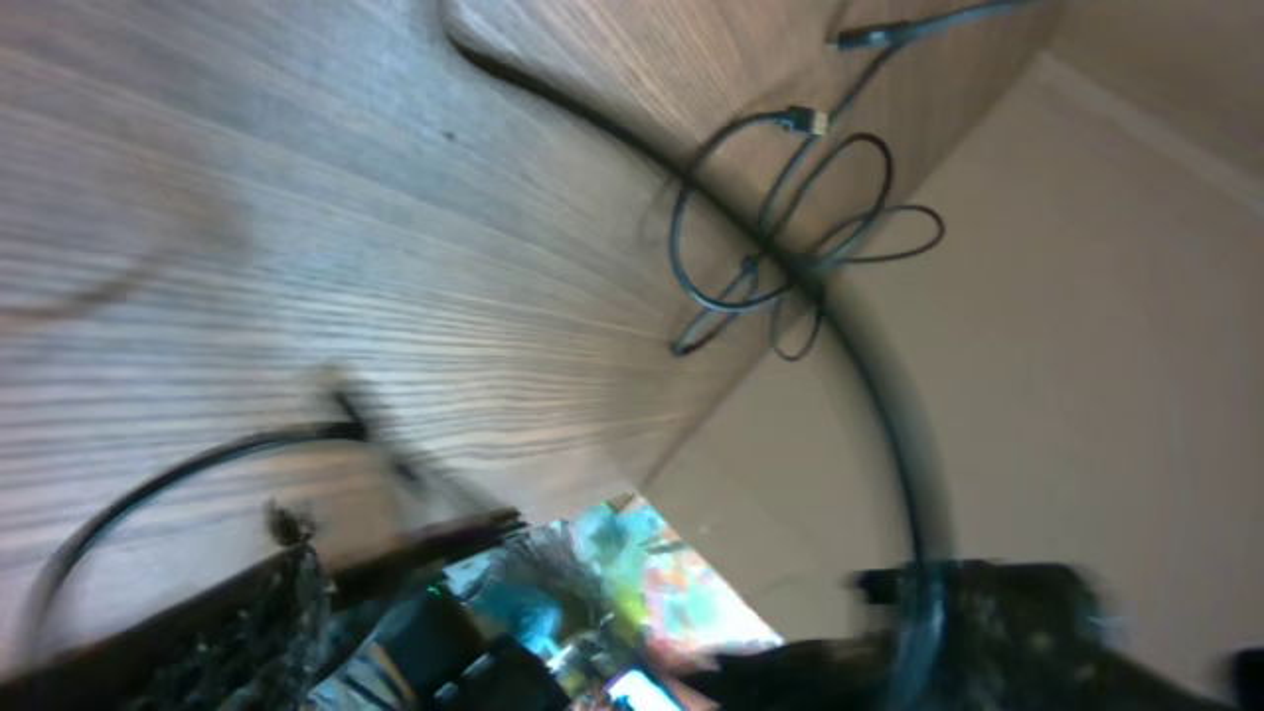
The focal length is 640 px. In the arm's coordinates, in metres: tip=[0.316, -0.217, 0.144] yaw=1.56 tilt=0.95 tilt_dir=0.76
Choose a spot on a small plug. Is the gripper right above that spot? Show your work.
Small plug: pixel (804, 119)
Where the gripper would land: (165, 67)
Offset right in the image: about 0.285 m
Offset up in the image: about -0.176 m
Image right, in the arm's axes = (cos(yaw), sin(yaw)) = (cos(1.56), sin(1.56)) = (0.011, 1.000)
Image up, in the arm's axes = (-sin(yaw), cos(yaw)) = (-1.000, 0.011)
Move = offset right * image right + offset up * image up = 0.285 * (0.011, 1.000) + (-0.176) * (-1.000, 0.011) = (0.179, 0.283) m
Target = tip + move = (0.316, -0.217) + (0.179, 0.283) = (0.495, 0.066) m
Distance to move = sqrt(0.179^2 + 0.283^2) = 0.335 m
Lined up (within 0.02 m)? 0.335 >= 0.02, so no
